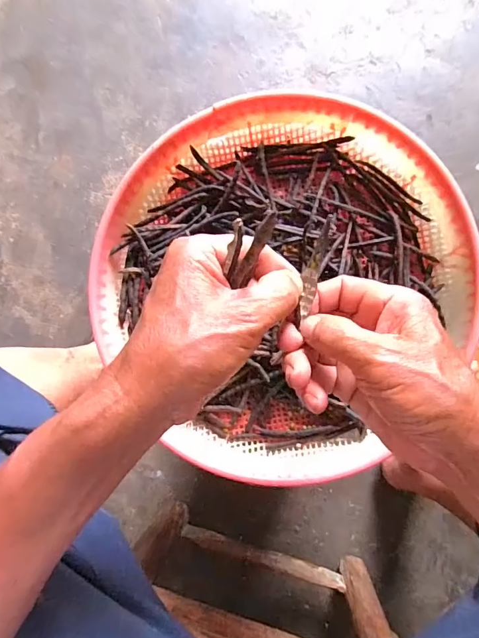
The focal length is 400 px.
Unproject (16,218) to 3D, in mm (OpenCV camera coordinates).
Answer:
(-404, -182, 722)

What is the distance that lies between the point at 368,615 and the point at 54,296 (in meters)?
0.699

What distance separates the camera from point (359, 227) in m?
0.393

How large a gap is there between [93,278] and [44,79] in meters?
0.576

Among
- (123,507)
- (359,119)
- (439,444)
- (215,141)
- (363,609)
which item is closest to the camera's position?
(439,444)

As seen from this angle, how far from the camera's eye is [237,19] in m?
0.703

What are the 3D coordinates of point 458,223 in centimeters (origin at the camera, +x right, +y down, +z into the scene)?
(19.4, -8.4, 35.3)

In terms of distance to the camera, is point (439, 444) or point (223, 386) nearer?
point (439, 444)

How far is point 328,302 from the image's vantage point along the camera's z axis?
0.259 meters

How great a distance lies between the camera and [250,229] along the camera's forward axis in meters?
0.377

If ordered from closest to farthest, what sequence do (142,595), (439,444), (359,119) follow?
(439,444), (142,595), (359,119)

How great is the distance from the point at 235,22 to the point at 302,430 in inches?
27.71

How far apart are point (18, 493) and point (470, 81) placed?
0.828 metres

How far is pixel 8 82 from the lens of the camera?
73.3 cm

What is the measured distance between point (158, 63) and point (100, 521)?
28.68 inches

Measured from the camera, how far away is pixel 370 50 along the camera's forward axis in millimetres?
677

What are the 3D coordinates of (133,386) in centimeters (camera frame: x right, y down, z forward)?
(-5.1, 3.2, 18.9)

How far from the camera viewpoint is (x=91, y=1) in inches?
28.65

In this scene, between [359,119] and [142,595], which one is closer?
[142,595]

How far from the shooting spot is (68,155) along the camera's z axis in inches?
28.12

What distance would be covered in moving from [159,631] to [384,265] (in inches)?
14.59

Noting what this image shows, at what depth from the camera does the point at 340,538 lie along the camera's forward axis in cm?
66.6
